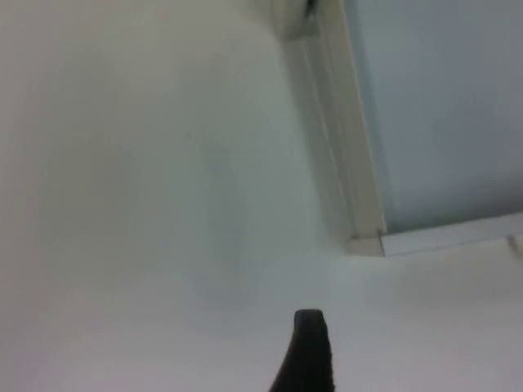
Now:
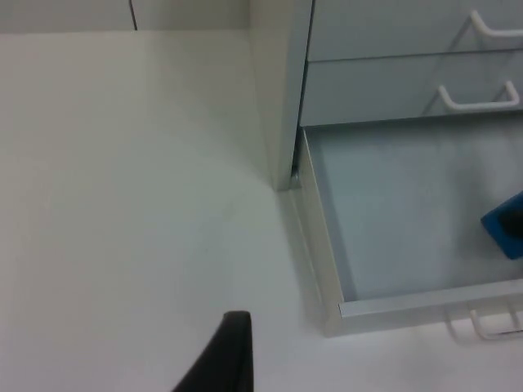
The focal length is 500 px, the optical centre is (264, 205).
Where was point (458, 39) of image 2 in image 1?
out of view
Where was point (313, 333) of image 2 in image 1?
[333, 247]
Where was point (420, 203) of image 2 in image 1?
[486, 55]
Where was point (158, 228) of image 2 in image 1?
[117, 101]
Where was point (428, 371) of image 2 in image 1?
[480, 292]
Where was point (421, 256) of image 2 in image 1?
[481, 135]
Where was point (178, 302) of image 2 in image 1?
[154, 210]
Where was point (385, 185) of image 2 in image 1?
[439, 29]
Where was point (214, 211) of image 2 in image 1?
[194, 75]
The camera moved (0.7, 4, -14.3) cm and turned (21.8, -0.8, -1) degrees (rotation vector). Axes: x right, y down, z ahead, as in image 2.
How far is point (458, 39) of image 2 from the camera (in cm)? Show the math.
In image 1: out of view, so can't triangulate
Depth ≈ 39.8 cm
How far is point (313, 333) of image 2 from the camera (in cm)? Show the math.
In image 1: (333, 247)
Lens distortion: small
With the camera's turn undone = (333, 247) rotated by (-21.8, 0.8, 1) degrees = (346, 457)
Shift in y = 457 - 333 = 124 px
Pixels from centre = 457 - 205 = 252 px
Depth = (focal length · move down - pixels from centre · move ahead) / shift = (500 · 4 - 252 · (-14.3)) / 124 = (2000 - (-3603.6)) / 124 = 5603.6 / 124 = 45.2 cm
